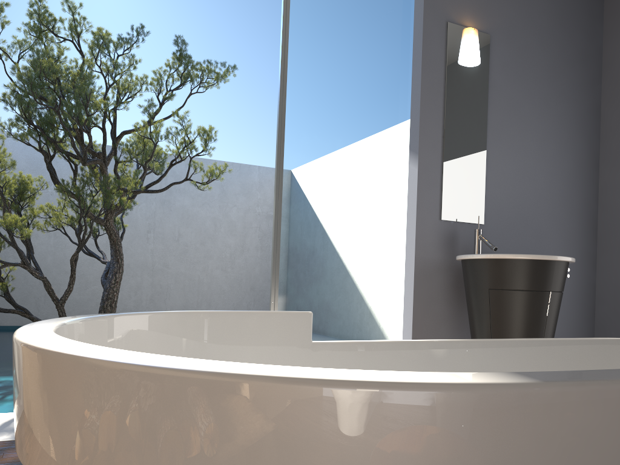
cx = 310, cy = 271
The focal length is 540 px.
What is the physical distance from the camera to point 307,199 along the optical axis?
313 cm

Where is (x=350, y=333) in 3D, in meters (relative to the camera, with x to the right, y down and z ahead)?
(0.25, 0.38, 3.26)

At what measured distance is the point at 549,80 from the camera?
12.5 ft

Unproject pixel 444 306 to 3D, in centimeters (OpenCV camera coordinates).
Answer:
(86, 22, 341)

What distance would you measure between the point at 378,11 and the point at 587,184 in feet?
6.61

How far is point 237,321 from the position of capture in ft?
3.91

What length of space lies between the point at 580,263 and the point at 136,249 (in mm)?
6439

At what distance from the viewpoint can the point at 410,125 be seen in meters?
3.42

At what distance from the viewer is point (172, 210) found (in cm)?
858

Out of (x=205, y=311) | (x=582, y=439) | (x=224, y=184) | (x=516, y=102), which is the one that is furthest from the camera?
(x=224, y=184)

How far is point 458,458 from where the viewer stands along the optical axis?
41cm

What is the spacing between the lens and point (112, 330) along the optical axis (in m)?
0.94

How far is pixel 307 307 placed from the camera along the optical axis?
3132 mm

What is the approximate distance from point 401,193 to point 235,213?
593 cm

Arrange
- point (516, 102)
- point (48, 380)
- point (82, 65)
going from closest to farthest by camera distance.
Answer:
point (48, 380)
point (516, 102)
point (82, 65)

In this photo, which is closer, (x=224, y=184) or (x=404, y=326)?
(x=404, y=326)

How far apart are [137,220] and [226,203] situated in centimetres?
146

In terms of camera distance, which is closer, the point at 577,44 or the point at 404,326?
the point at 404,326

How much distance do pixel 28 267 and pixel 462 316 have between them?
3803 mm

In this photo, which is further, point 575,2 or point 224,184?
point 224,184

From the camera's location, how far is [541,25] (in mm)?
3790

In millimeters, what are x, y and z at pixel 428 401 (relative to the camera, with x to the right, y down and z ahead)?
(89, 98, 403)

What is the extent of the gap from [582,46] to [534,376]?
4.35 metres
